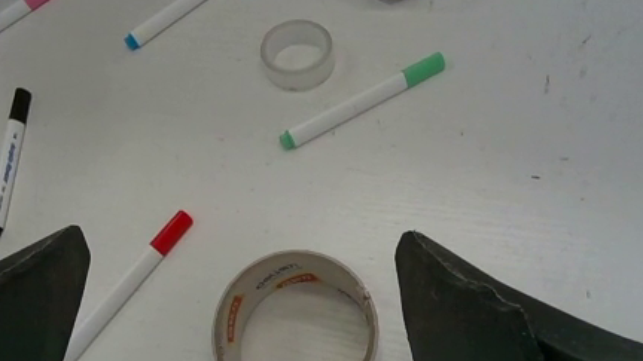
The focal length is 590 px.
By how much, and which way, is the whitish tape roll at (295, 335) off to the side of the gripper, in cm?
2.3 right
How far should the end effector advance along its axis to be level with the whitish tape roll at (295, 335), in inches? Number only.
2.4
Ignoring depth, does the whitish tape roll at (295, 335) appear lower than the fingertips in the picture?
yes
